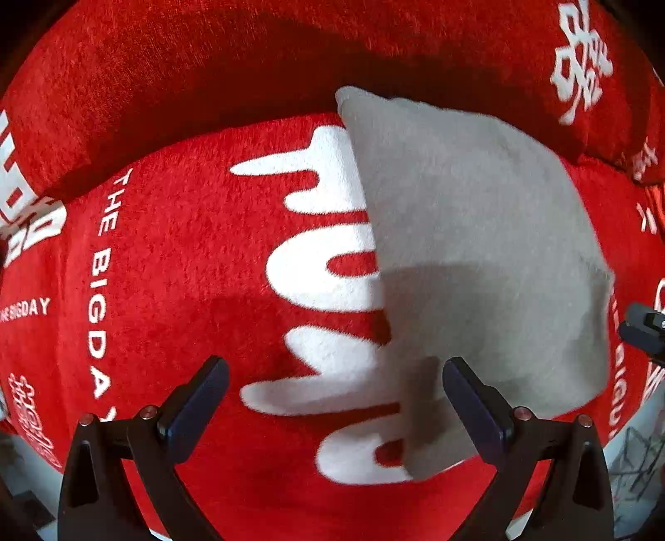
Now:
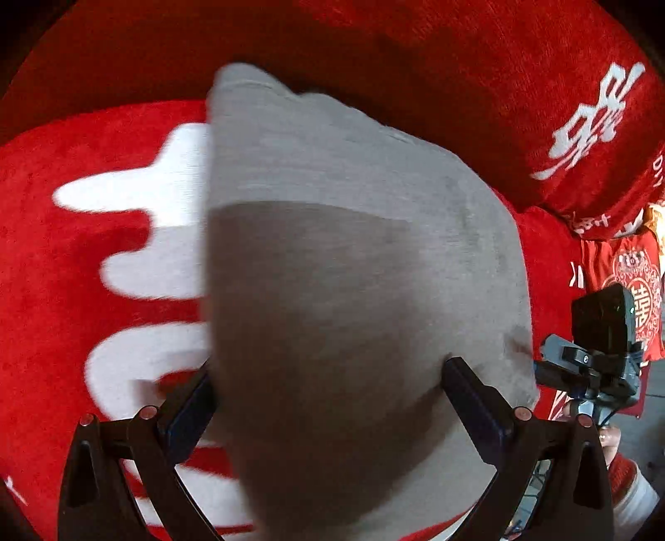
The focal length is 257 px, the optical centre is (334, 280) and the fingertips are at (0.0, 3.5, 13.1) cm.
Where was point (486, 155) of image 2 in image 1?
[519, 115]
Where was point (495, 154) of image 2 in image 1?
[523, 112]
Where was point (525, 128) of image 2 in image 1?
[528, 82]
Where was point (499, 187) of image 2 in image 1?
[546, 141]
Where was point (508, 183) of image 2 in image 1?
[550, 136]
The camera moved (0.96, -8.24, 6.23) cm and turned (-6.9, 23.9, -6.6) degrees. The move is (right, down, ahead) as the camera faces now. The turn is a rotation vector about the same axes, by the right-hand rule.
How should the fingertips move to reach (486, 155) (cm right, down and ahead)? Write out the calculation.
In image 1: (519, 115)
Lens distortion: too large to triangulate
Depth ≈ 17.0 cm
Right of the camera ≈ 12.8 cm
Down from the camera ≈ -10.5 cm
Offset = (right, down, depth) − fingertips = (12.8, -10.5, 17.0) − (0.0, 3.5, 13.1) = (12.8, -14.0, 3.9) cm
Would the fingertips close on that exact spot? no
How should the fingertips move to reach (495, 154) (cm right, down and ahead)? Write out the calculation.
In image 1: (523, 112)
Lens distortion: too large to triangulate
Depth ≈ 16.5 cm
Right of the camera ≈ 13.5 cm
Down from the camera ≈ -10.6 cm
Offset = (right, down, depth) − fingertips = (13.5, -10.6, 16.5) − (0.0, 3.5, 13.1) = (13.5, -14.1, 3.4) cm
Would the fingertips close on that exact spot? no
